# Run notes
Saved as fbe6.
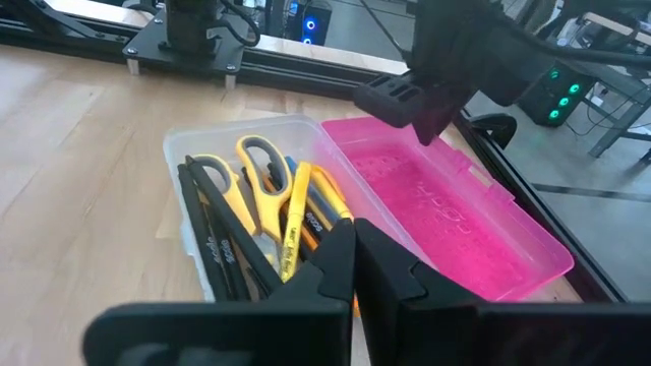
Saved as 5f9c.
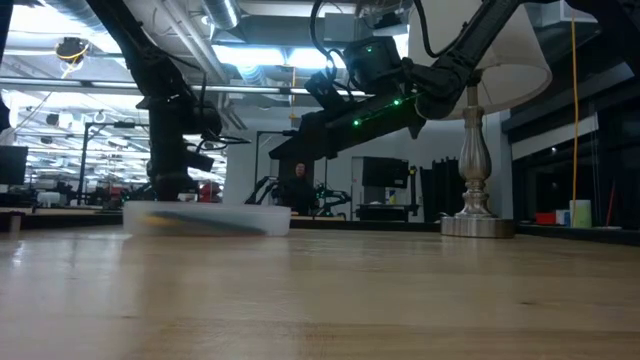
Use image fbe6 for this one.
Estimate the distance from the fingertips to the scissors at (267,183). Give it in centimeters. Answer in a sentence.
The separation between the fingertips and the scissors at (267,183) measures 16.2 centimeters.
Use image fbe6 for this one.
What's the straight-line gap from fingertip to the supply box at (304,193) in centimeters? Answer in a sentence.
The supply box at (304,193) lies roughly 14.7 centimeters from the fingertips.
